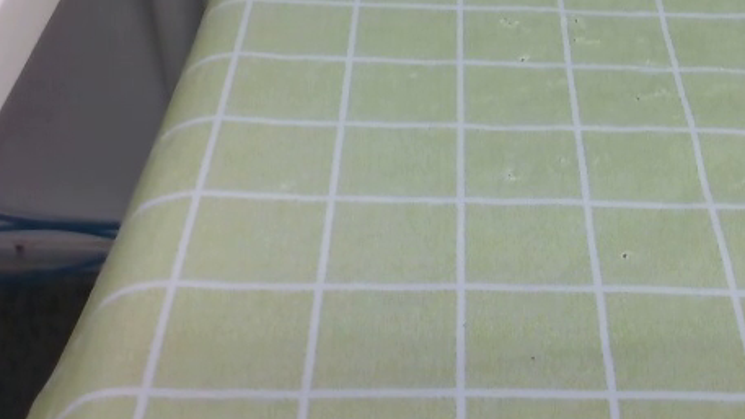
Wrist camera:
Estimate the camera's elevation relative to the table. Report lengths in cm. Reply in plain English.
The lens's height over the table is 27.7 cm.
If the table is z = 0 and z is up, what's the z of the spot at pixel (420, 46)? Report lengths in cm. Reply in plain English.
Measured up from the table, the spot at pixel (420, 46) is at 0.0 cm.
